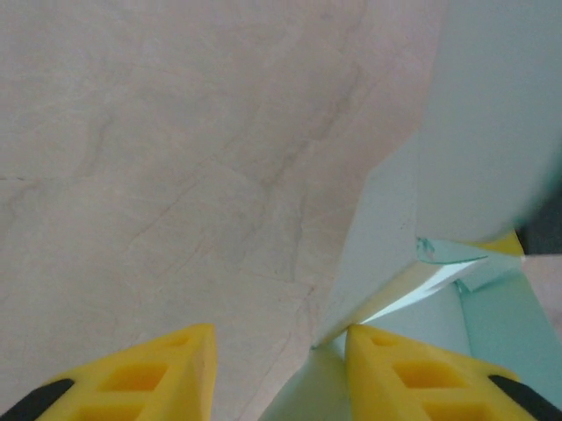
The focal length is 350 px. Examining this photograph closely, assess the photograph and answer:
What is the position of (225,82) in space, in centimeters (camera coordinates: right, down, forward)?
(-3.6, -9.3, 24.7)

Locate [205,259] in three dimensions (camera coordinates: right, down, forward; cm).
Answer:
(-4.5, 3.0, 22.0)

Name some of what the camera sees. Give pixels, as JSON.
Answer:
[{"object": "box", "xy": [386, 228]}]

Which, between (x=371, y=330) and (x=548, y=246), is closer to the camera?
(x=371, y=330)

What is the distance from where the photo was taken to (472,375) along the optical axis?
63mm

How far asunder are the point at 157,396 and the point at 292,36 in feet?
0.942

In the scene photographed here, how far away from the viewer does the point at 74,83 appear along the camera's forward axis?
202 millimetres

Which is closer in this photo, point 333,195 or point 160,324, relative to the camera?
point 160,324

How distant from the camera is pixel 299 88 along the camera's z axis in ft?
0.906

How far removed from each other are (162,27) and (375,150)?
0.630 ft

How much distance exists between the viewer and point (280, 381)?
228 mm

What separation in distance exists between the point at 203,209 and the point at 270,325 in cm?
9.0

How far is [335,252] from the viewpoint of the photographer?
0.265 metres

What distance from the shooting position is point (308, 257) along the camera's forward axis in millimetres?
253

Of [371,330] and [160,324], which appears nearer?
[371,330]

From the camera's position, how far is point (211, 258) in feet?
0.725

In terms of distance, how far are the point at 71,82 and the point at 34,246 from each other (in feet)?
0.318

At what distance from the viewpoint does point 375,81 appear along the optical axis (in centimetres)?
31.7
